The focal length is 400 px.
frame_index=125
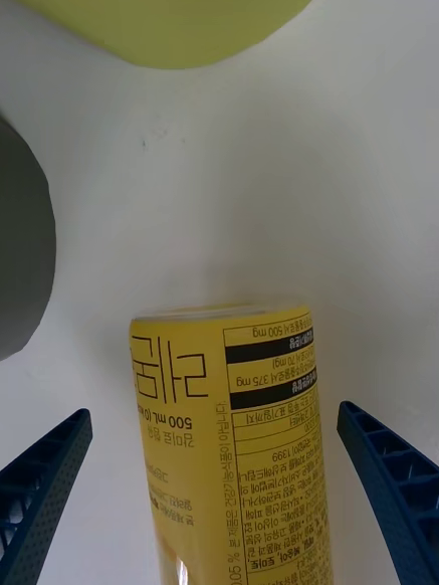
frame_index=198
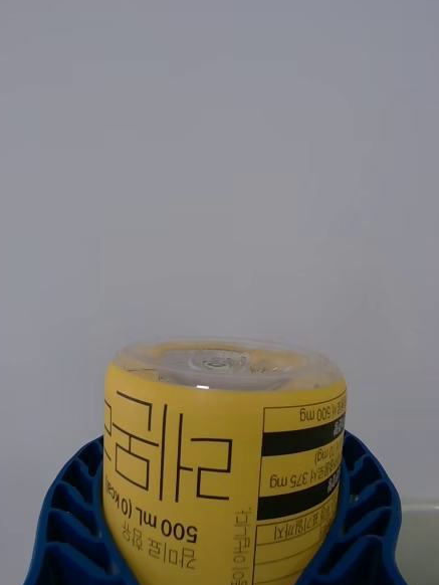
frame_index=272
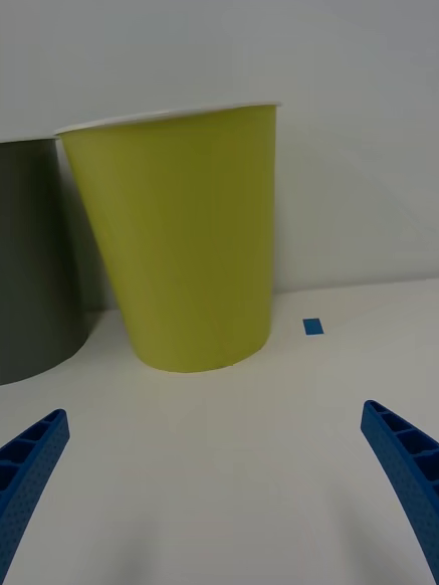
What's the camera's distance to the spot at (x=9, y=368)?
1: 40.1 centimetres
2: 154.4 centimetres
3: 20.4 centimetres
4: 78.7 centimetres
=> 1
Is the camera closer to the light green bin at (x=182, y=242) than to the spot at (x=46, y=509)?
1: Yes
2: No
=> 2
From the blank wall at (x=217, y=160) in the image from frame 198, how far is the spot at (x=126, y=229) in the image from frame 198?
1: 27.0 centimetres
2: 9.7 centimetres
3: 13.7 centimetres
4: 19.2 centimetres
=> 2
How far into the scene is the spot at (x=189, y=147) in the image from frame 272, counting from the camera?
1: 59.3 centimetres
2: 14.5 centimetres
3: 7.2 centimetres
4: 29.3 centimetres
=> 4
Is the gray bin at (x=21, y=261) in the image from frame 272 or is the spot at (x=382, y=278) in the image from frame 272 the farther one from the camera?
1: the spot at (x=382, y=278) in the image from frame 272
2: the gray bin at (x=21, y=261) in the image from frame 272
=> 1
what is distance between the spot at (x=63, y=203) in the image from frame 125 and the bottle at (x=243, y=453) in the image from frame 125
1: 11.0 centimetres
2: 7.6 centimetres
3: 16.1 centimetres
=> 3
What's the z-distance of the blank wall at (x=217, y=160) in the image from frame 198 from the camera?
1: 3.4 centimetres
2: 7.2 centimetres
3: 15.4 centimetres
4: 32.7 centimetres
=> 4
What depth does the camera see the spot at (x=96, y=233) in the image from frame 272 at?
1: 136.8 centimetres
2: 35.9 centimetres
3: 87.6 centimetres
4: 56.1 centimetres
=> 2
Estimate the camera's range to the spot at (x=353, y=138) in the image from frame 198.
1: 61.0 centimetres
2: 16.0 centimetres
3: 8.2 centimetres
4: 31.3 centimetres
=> 4
